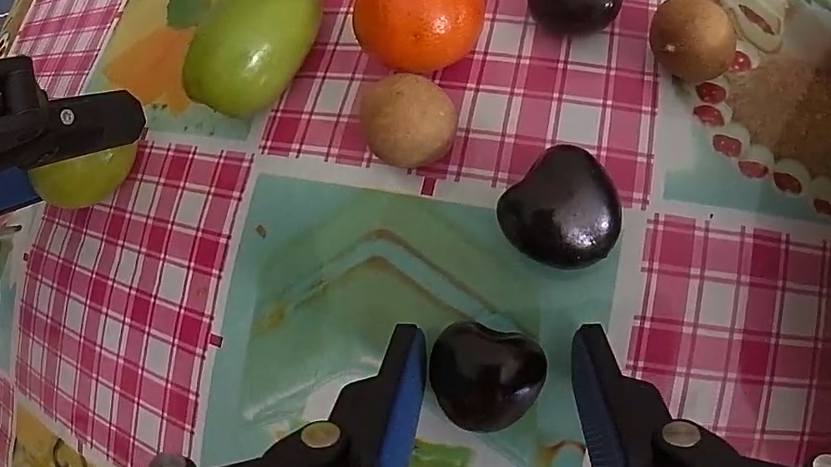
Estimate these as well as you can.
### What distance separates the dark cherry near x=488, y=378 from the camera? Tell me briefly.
Looking through the camera, the dark cherry near x=488, y=378 is about 111 mm away.

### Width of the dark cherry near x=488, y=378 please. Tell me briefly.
The true width of the dark cherry near x=488, y=378 is 27 mm.

